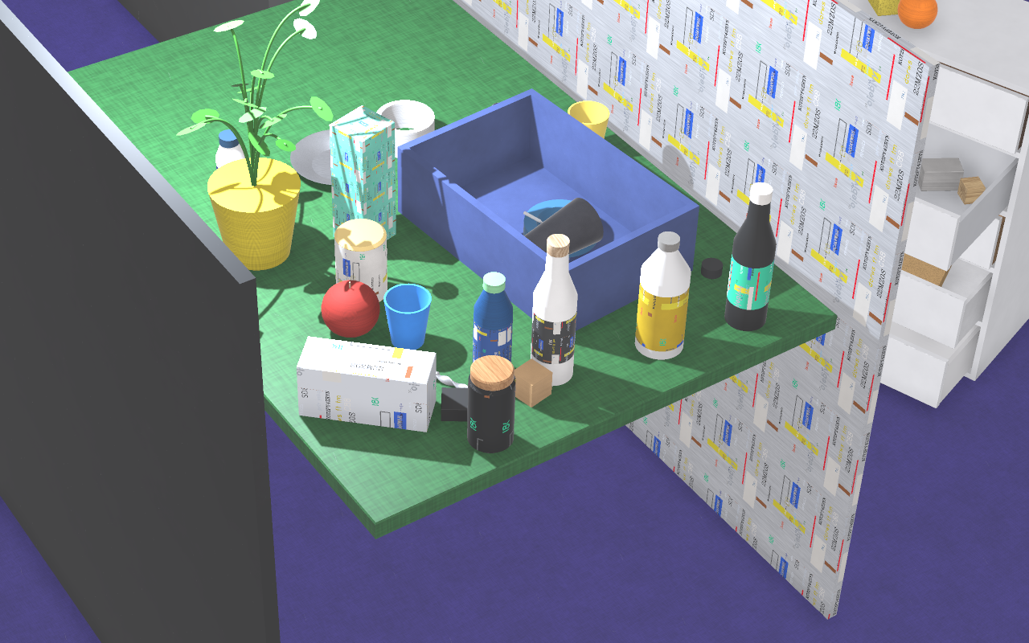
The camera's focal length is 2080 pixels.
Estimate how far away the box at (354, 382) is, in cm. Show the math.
True size: about 18.6 cm
Endpoints: (296, 375), (435, 393)
Apparent size = sqrt((435 - 296)^2 + (393 - 375)^2) = 140 px
Distance = focal length * true size / apparent size = 2080 * 18.6 / 140 = 276.3 cm
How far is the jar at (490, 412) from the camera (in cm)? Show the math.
True size: about 13.4 cm
Endpoints: (490, 452), (492, 355)
Apparent size = sqrt((492 - 490)^2 + (452 - 355)^2) = 97 px
Distance = focal length * true size / apparent size = 2080 * 13.4 / 97 = 287.3 cm
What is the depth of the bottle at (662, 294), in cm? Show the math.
True size: about 6.6 cm
Endpoints: (639, 293), (687, 297)
Apparent size = sqrt((687 - 639)^2 + (297 - 293)^2) = 48 px
Distance = focal length * true size / apparent size = 2080 * 6.6 / 48 = 286.0 cm
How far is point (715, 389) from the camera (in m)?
3.54
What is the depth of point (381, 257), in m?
2.95
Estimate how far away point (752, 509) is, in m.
3.57
